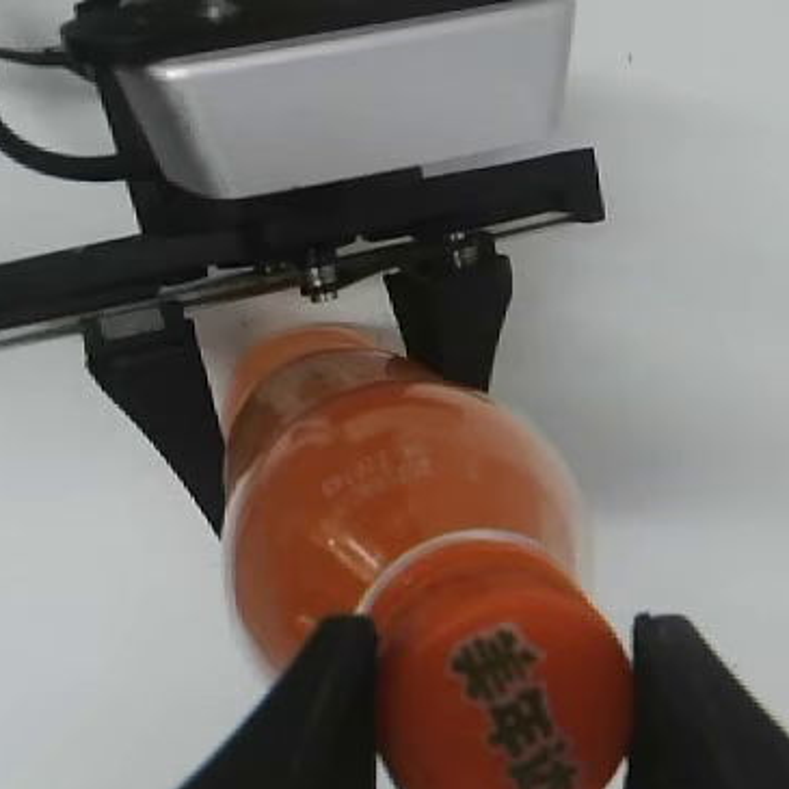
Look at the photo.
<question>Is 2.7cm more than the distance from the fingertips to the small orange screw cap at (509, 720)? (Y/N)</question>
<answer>Y</answer>
